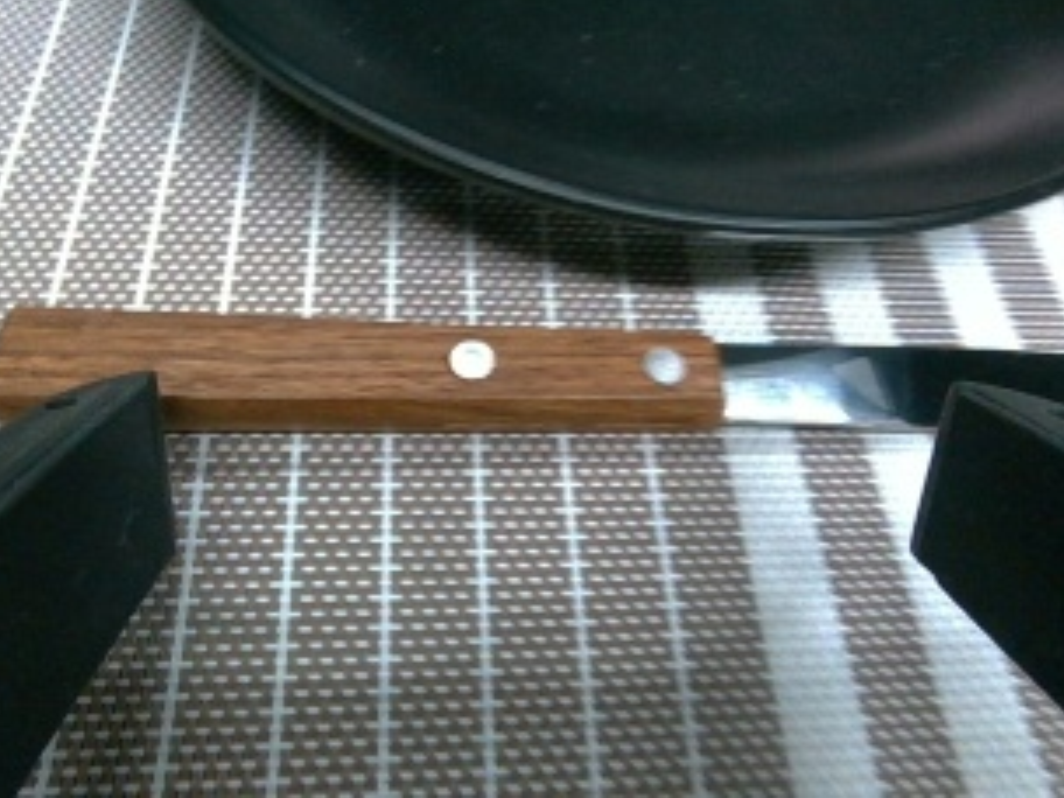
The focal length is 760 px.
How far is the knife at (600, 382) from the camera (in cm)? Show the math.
True size ≈ 1.4 cm
Endpoints: (599, 427), (602, 329)
Size in pixels = √((602 - 599)² + (427 - 329)²) = 98 px
Depth = focal length · true size / size in pixels = 760 · 1.4 / 98 = 10.9 cm
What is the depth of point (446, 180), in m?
0.133
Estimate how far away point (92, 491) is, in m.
0.069
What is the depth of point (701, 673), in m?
0.099
